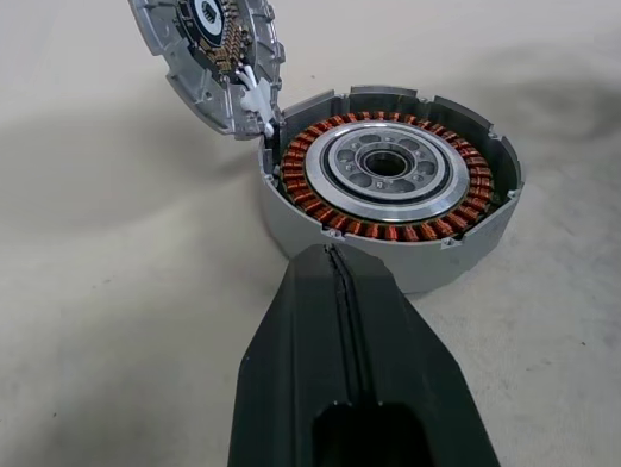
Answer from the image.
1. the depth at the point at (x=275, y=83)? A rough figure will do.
The point at (x=275, y=83) sits about 18 centimetres away.
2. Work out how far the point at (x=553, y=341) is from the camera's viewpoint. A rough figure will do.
It's 14 centimetres away.
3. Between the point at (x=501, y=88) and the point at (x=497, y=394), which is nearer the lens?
The closer one is the point at (x=497, y=394).
